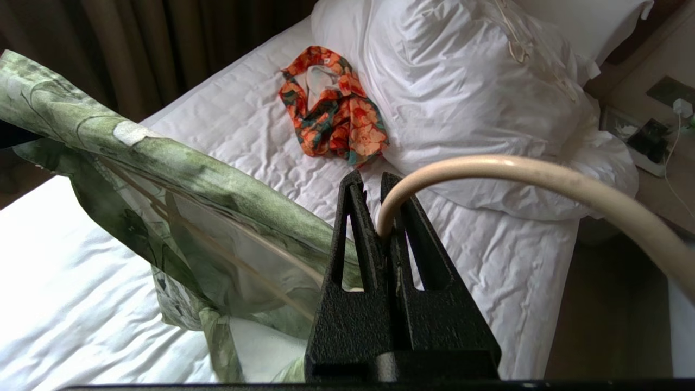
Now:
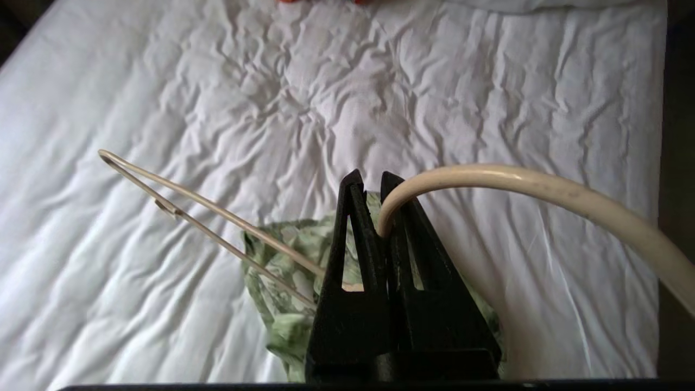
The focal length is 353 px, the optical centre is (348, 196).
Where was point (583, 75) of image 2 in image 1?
[502, 263]
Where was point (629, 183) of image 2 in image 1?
[518, 356]
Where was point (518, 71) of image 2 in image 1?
[457, 248]
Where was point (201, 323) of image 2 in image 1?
[167, 371]
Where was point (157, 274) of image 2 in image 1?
[149, 323]
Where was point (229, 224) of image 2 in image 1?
hidden
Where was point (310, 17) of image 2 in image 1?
[321, 170]
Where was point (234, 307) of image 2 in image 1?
[196, 366]
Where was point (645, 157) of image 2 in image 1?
[536, 338]
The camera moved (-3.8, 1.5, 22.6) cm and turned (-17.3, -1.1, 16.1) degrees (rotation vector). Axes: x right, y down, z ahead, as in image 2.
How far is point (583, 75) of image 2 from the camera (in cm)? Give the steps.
Same point in image 1: (502, 263)
Lens distortion: small
With the camera's turn undone = (502, 263) rotated by (17.3, 1.1, -16.1) degrees = (509, 110)
Parallax in x = 509 − 583 = -74 px
Pixels from centre = 509 − 348 = 161 px
Depth = (focal length × move right − pixels from centre × move ahead) ÷ parallax = (353 × (-3.8) − 161 × 22.6) ÷ (-74) = (-1341.4 − 3638.6) ÷ (-74) = -4980 ÷ (-74) = 67.3 cm
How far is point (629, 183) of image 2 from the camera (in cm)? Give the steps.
Same point in image 1: (518, 356)
Lens distortion: small
With the camera's turn undone = (518, 356) rotated by (17.3, 1.1, -16.1) degrees = (536, 192)
Parallax in x = 536 − 629 = -93 px
Pixels from centre = 536 − 348 = 188 px
Depth = (focal length × move right − pixels from centre × move ahead) ÷ parallax = (353 × (-3.8) − 188 × 22.6) ÷ (-93) = (-1341.4 − 4248.8) ÷ (-93) = -5590.2 ÷ (-93) = 60.1 cm
